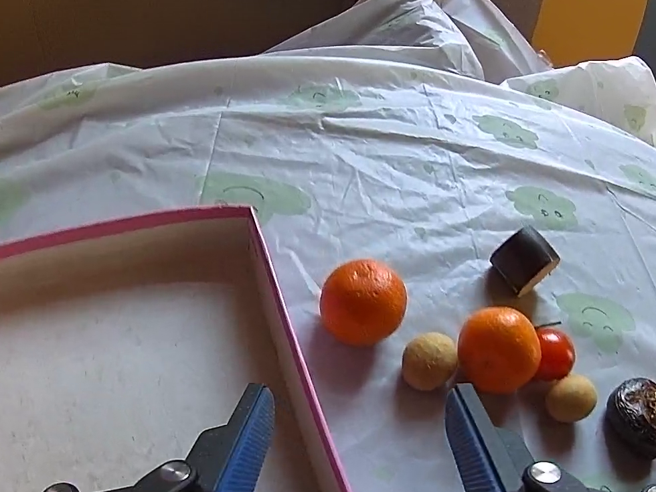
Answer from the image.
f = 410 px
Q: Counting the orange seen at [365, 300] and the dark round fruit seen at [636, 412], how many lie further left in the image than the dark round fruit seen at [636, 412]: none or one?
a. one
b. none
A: a
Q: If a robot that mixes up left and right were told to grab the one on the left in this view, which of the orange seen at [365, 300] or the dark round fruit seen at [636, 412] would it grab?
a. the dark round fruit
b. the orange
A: a
